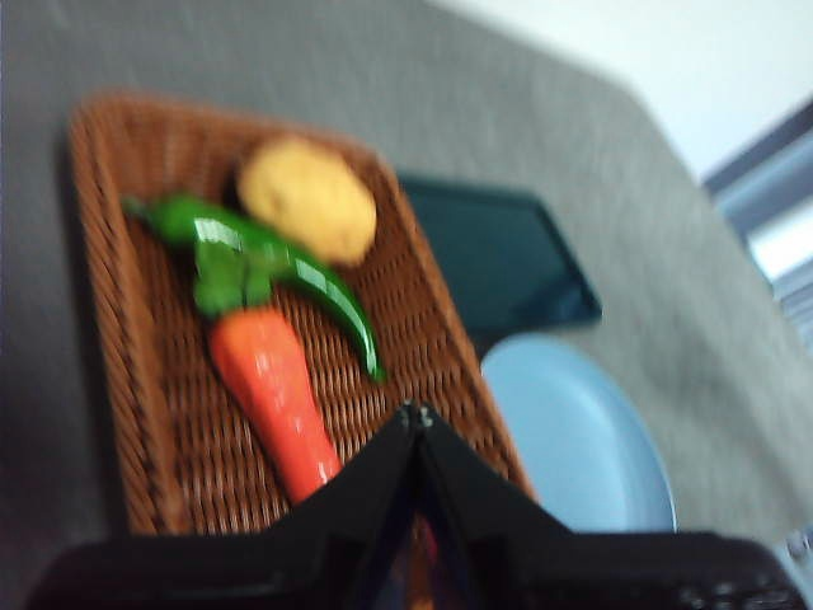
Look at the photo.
When the plate at pixel [593, 464] is the comparison point, does the brown wicker basket at pixel [198, 475] sit closer to the camera or farther from it?
a) closer
b) farther
a
Across the image, toward the plate at pixel [593, 464], which way does the carrot need to go? Left or right?
a) left
b) right
b
To put the plate at pixel [593, 464] where the slim green pepper is, should it go right or left in the photo?
a) right
b) left
b
From what you can see on screen, is the matte yellow-brown potato up or down from the plate at pixel [593, 464]?
a) up
b) down
a
